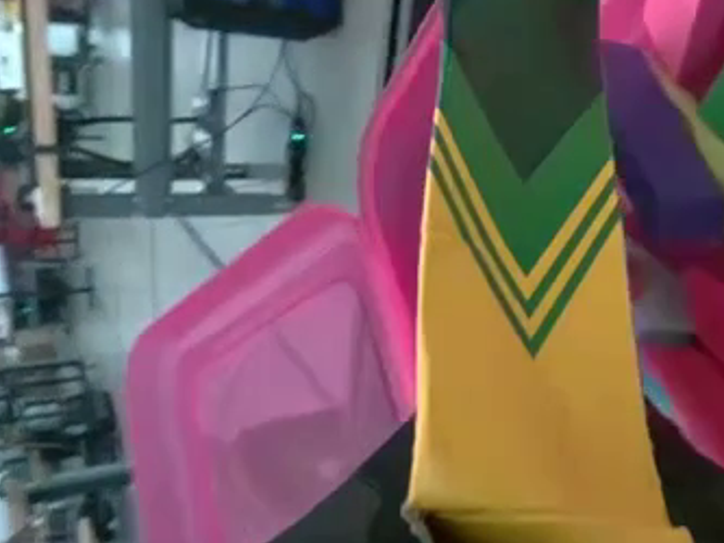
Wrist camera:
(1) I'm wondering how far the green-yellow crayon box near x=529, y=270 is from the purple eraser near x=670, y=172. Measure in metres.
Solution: About 0.073 metres.
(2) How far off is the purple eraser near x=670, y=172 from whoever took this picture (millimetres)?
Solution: About 136 millimetres.
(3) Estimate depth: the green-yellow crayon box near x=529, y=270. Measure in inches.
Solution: About 3.1 inches.
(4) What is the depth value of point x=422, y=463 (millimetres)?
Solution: About 67 millimetres.
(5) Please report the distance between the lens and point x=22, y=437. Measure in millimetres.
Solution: About 5168 millimetres.
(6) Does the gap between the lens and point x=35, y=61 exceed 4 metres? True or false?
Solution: False.
